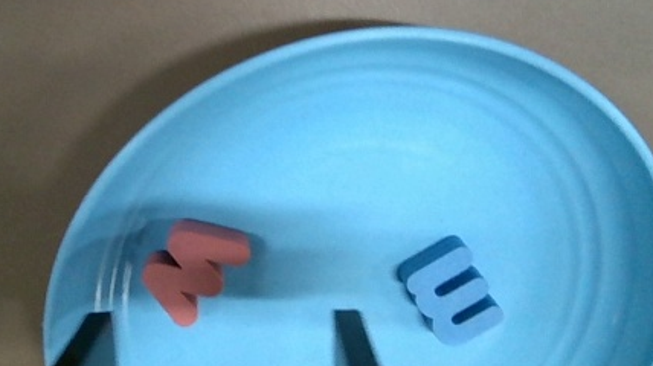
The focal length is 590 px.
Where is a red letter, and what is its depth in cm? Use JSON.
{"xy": [196, 272], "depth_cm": 18.0}
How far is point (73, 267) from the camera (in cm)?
16.4
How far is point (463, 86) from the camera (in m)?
0.171
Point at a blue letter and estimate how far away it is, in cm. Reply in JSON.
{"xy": [450, 292], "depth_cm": 19.3}
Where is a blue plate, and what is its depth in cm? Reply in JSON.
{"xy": [382, 148], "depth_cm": 18.1}
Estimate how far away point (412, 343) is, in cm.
20.5
